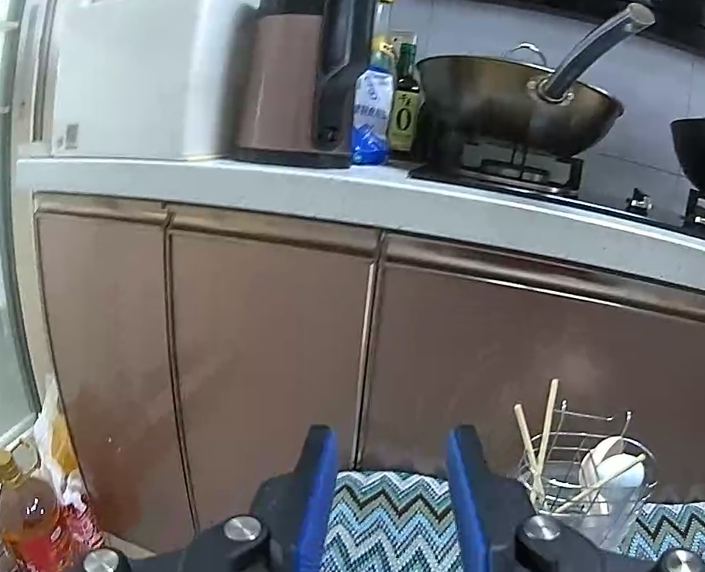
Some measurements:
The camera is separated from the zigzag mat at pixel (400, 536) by 45.4 centimetres.
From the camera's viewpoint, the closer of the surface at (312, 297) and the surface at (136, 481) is the surface at (312, 297).
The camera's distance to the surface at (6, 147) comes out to 71.0 centimetres.
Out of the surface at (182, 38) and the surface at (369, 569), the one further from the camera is the surface at (182, 38).
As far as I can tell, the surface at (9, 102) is 67.5 centimetres from the camera.
